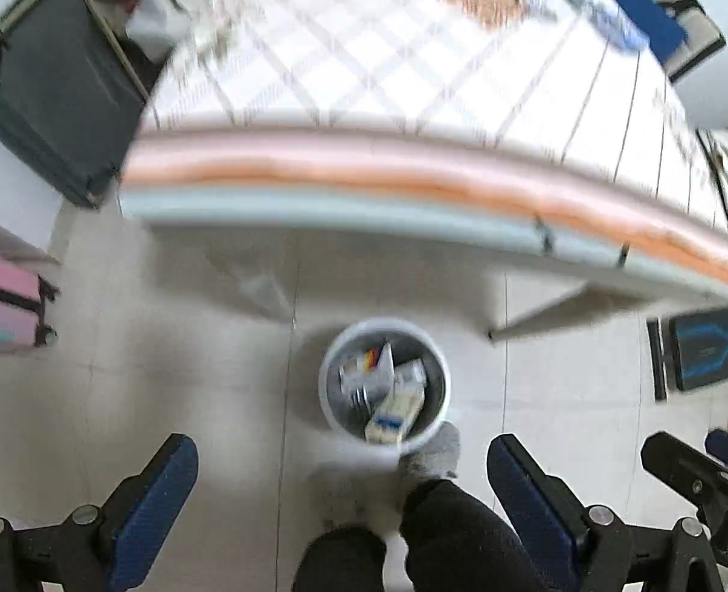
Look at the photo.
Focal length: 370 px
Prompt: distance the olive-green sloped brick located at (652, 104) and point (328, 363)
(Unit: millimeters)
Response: olive-green sloped brick not visible

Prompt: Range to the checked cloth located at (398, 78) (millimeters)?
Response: 294 mm

